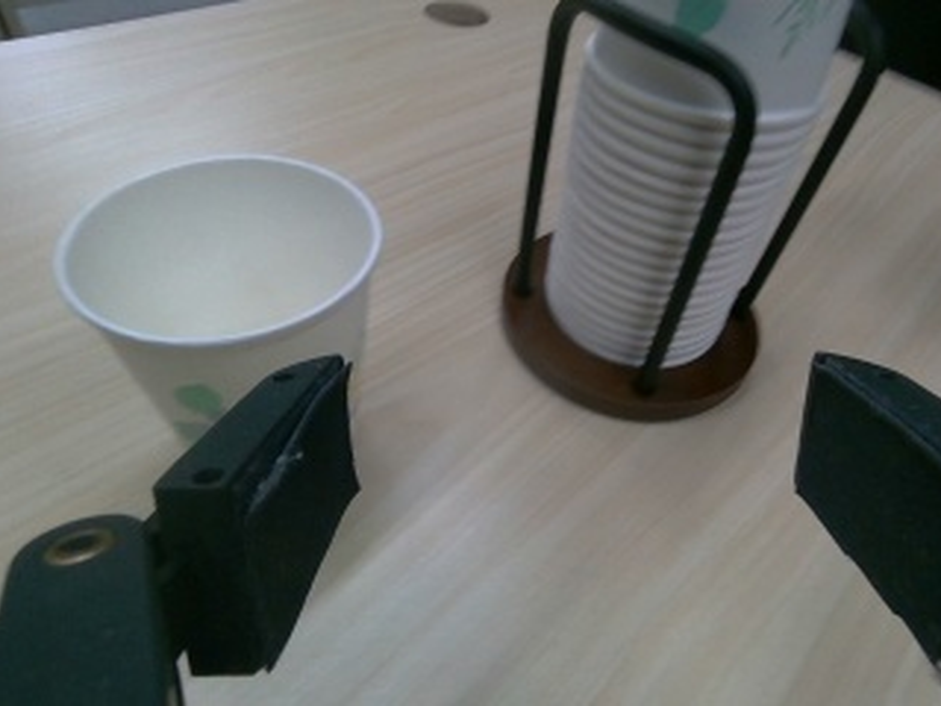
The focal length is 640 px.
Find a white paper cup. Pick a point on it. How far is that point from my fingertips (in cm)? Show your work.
Where the fingertips would meet: pixel (569, 395), depth ≈ 11.4 cm
White paper cup: pixel (219, 257), depth ≈ 19.2 cm
Ahead = object depth - fingertip depth = 19.2 - 11.4 = 7.8 cm
Right of the fingertips ≈ -9.9 cm
Down from the fingertips ≈ -3.6 cm
Total distance = √(ahead² + right² + down²) = √(7.8² + (-9.9)² + (-3.6)²) = 13.1 cm
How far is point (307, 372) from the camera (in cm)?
9.2
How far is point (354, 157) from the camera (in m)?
0.33
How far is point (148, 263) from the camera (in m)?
0.17
